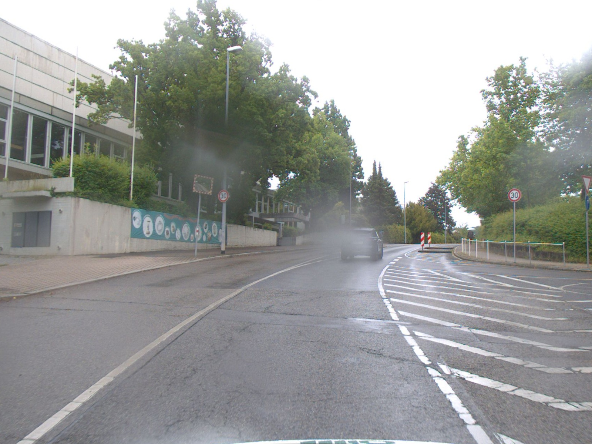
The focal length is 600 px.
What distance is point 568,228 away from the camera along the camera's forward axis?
28170 mm

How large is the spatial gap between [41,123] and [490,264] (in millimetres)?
28783

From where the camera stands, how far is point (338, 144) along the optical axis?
2411 inches

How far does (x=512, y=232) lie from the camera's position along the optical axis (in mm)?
33877

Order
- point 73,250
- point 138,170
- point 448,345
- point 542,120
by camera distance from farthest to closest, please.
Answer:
point 542,120 > point 138,170 > point 73,250 > point 448,345

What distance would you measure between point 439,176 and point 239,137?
50.2 meters

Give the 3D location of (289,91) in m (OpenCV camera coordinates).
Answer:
(-0.44, -7.95, 38.34)

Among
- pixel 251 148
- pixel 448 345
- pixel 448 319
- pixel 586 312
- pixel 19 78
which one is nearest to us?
pixel 448 345

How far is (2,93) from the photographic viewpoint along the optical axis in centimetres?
3489

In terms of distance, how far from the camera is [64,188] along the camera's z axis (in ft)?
87.0

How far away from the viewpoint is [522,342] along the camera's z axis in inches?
298

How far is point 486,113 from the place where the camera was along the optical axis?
49370 mm

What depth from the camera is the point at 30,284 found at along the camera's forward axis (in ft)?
48.3

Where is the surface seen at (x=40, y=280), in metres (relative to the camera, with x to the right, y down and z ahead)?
(-6.54, 1.43, 15.55)

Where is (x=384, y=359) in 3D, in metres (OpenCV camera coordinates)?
(0.98, 1.45, 6.58)

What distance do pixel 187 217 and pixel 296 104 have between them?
1144 centimetres

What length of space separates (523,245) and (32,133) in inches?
1154

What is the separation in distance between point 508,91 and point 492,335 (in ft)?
142

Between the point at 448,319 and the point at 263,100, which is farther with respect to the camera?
the point at 263,100

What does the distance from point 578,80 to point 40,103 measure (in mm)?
32082

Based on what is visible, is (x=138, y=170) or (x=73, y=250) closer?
(x=73, y=250)

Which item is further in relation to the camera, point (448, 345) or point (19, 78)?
point (19, 78)

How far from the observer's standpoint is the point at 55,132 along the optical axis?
4141 centimetres
